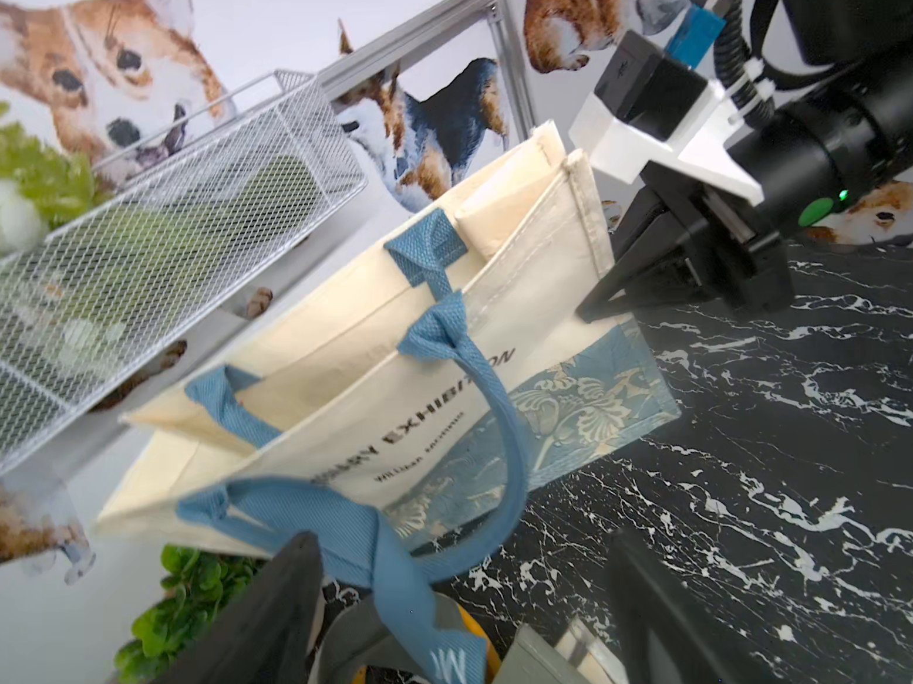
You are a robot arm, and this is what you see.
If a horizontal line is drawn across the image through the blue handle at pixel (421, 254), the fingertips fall below it.
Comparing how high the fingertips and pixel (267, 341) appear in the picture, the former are lower.
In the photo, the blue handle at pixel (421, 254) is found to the left of the gripper.
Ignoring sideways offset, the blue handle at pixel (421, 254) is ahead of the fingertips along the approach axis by 5 inches.
